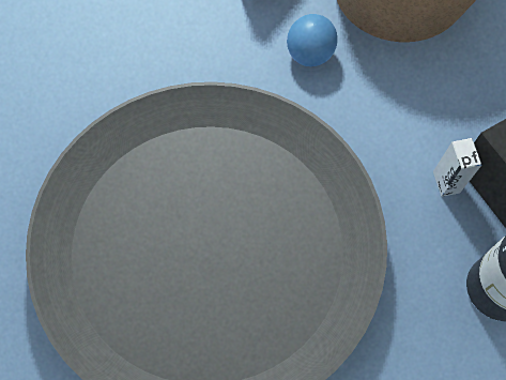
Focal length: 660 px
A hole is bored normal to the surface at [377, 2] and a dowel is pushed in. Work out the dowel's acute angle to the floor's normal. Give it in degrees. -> 78
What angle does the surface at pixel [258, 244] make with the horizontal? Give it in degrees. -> 0
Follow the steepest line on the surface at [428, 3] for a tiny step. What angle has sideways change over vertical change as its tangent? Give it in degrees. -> 11
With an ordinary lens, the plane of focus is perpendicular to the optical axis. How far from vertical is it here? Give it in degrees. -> 66
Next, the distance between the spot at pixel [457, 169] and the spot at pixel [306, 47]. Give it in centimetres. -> 15.9
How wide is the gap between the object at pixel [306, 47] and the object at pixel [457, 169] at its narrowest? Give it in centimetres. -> 12.8
